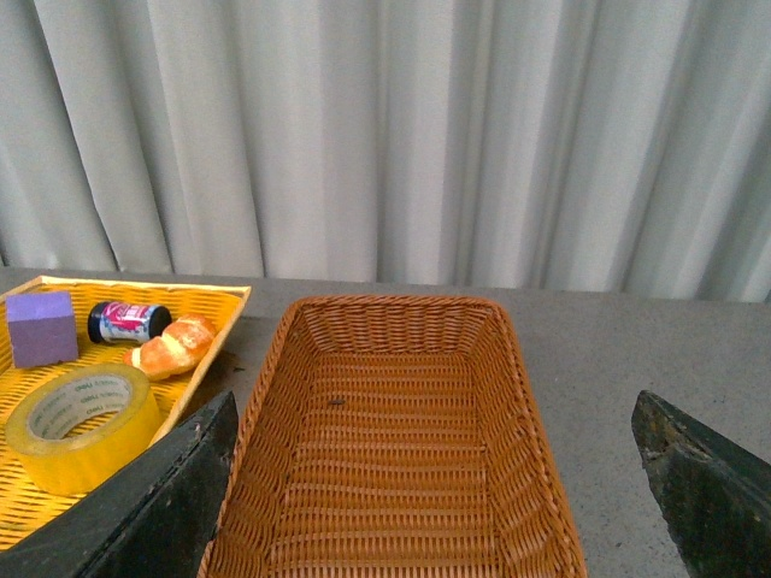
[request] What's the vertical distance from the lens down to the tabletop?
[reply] around 0.344 m
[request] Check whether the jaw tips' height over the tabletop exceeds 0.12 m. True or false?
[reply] true
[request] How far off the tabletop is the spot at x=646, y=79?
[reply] around 0.295 m
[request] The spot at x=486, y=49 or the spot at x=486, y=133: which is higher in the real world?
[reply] the spot at x=486, y=49
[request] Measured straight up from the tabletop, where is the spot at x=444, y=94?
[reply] around 0.271 m
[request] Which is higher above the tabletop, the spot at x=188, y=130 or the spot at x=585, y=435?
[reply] the spot at x=188, y=130
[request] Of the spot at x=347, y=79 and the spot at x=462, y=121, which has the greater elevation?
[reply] the spot at x=347, y=79
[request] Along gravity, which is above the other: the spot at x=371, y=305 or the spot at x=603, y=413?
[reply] the spot at x=371, y=305
